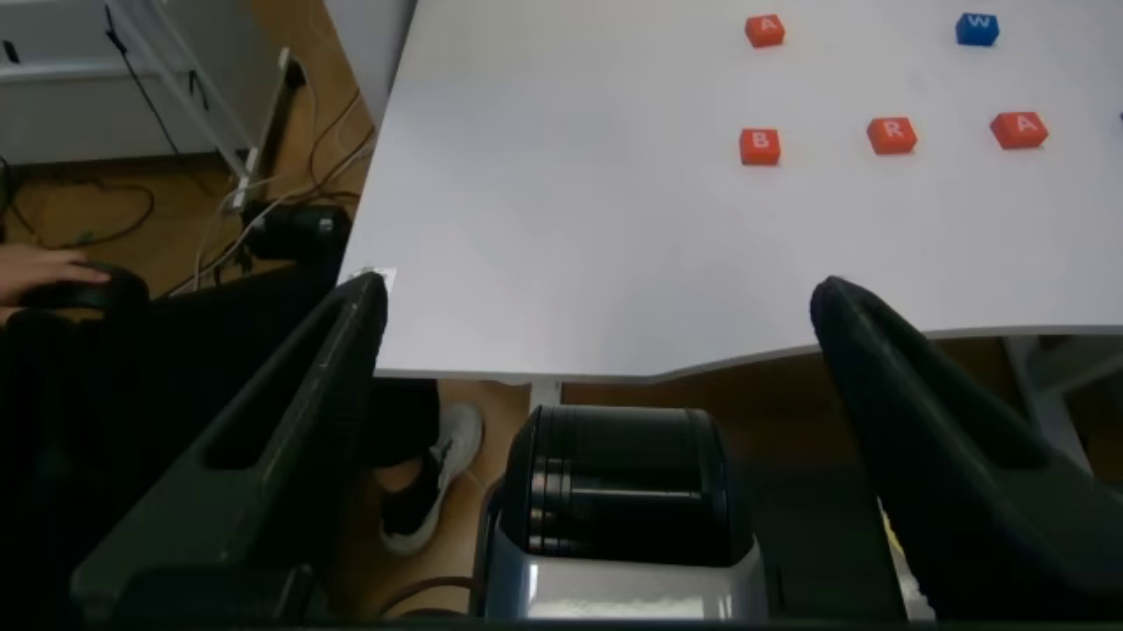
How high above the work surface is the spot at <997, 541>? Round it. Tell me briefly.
The spot at <997, 541> is 30 centimetres above the work surface.

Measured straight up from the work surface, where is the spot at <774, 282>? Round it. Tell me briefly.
Measured up from the work surface, the spot at <774, 282> is at 0 centimetres.

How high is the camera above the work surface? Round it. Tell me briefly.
The camera is 38 centimetres above the work surface.

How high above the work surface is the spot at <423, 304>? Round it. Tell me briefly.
Relative to the work surface, the height of the spot at <423, 304> is 0 centimetres.

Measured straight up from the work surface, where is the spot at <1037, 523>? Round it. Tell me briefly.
Measured up from the work surface, the spot at <1037, 523> is at 30 centimetres.

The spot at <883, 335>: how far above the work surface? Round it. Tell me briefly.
The spot at <883, 335> is 29 centimetres above the work surface.

